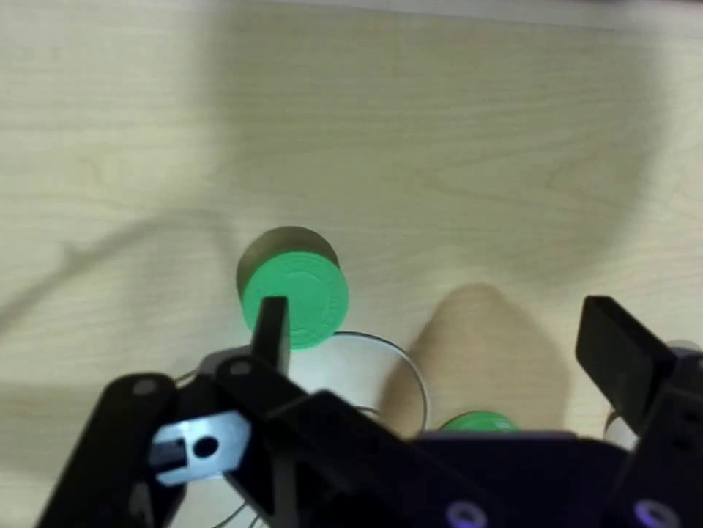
closest to lens, point [341, 75] or point [619, 428] - Point [341, 75]
point [599, 254] camera distance - 425 mm
point [280, 88] depth (from camera) - 329 mm
spatial distance point [474, 232] to point [619, 428] - 230 mm
viewer distance to point [474, 232] - 391 mm
3D distance between point [599, 254] and point [365, 354] - 199 mm
point [365, 354] camera distance - 395 mm
point [510, 424] camera distance - 447 mm
